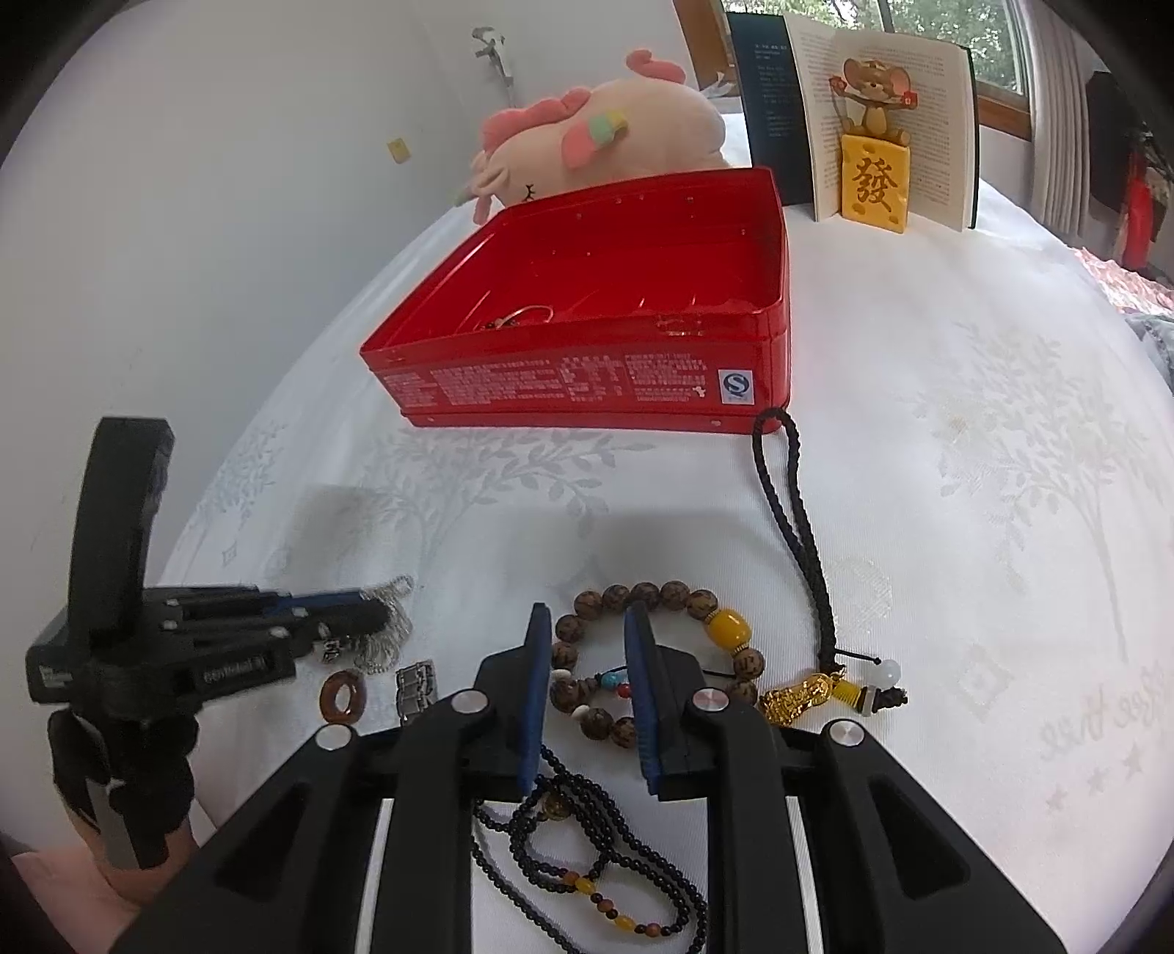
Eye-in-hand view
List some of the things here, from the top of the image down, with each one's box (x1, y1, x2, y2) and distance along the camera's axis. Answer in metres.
- pink plush toy: [459, 49, 727, 225], 0.344 m
- red metal box: [361, 169, 790, 433], 0.296 m
- brown wooden bead bracelet: [550, 580, 765, 749], 0.149 m
- brown ring: [319, 670, 366, 726], 0.183 m
- black bead necklace: [472, 746, 707, 954], 0.127 m

